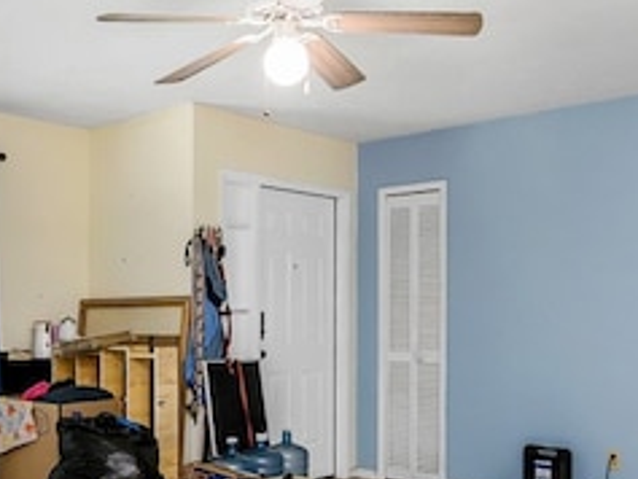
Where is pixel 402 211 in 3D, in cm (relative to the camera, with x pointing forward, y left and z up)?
(652, -60, 20)

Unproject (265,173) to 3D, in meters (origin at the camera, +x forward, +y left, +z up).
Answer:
(5.95, 0.41, 0.45)

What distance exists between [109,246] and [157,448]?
172 cm

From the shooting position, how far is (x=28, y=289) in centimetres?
556

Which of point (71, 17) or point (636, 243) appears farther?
point (636, 243)

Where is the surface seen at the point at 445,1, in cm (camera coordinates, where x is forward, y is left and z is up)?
(385, -53, 103)

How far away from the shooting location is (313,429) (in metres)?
6.28

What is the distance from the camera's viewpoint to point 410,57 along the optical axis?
4.61 m

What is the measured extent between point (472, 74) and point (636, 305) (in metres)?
1.83

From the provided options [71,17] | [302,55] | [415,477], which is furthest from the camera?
[415,477]

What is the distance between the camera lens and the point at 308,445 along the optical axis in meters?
6.22

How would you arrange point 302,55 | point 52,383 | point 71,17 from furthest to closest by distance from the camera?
point 52,383
point 71,17
point 302,55

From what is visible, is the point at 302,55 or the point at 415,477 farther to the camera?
the point at 415,477

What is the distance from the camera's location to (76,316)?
19.3 ft

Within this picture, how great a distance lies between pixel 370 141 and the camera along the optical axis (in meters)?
6.65

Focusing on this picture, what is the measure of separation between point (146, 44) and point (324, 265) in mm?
2716

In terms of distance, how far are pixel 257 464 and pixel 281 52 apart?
108 inches

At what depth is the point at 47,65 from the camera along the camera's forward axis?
4516 mm

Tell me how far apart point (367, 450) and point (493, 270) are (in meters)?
1.74

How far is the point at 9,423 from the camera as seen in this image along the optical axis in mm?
4966

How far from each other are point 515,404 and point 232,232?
2.28 metres

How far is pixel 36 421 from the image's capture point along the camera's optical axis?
4.84 metres

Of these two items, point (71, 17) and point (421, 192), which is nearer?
point (71, 17)
